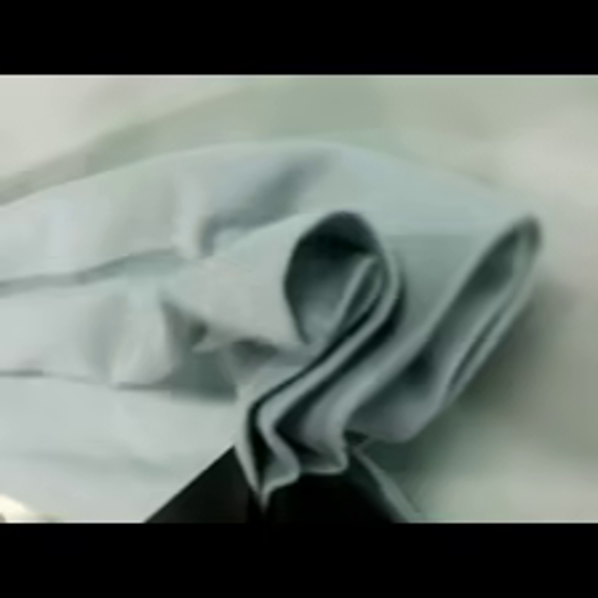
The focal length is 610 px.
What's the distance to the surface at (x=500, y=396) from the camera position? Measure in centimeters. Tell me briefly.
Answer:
Depth: 16.4 centimeters.
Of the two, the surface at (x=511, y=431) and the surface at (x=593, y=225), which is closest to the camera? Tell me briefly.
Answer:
It's the surface at (x=593, y=225).
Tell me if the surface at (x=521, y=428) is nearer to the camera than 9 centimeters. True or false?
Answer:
false
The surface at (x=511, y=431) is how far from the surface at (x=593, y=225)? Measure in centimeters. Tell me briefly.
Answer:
Best guess: 6.4 centimeters.
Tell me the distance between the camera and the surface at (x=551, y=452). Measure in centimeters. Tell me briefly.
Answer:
The camera is 16.0 centimeters from the surface at (x=551, y=452).
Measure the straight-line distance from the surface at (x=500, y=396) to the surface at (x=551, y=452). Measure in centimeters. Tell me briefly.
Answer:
Best guess: 1.9 centimeters.
